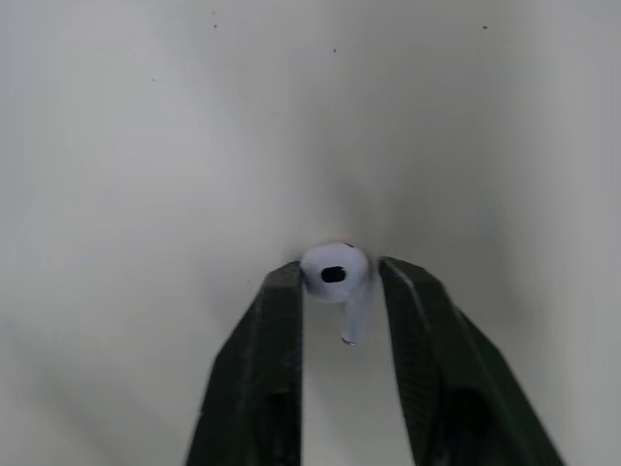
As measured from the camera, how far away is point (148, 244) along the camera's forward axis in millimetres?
100

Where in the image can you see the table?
(147, 146)

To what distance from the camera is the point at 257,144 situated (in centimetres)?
9.1

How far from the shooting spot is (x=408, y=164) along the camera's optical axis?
0.09m

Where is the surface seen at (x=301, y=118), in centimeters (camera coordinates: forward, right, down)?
(8.9, -0.3, -2.7)

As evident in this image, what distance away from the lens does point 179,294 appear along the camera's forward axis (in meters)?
0.10

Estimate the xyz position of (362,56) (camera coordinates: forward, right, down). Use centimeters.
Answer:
(8.4, 1.1, -4.0)

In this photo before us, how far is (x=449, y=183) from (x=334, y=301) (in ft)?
0.14

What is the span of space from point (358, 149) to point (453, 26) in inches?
1.32

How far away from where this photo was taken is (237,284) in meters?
0.10

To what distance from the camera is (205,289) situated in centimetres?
10.5

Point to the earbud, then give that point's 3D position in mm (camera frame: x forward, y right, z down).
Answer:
[335, 275], at (99, 6, 10)

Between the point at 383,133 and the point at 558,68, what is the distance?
4.2cm

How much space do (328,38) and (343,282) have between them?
5.8 cm

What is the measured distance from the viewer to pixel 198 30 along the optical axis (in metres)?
0.08

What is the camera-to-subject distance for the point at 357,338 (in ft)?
0.35
